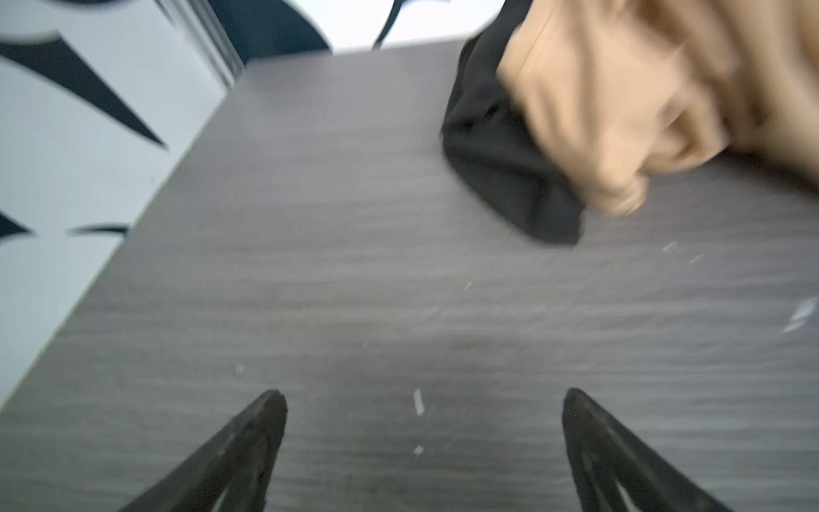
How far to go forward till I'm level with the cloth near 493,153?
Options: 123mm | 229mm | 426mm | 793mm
123mm
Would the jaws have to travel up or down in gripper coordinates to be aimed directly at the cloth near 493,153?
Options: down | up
up
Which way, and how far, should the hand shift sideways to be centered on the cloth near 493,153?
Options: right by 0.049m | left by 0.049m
right by 0.049m
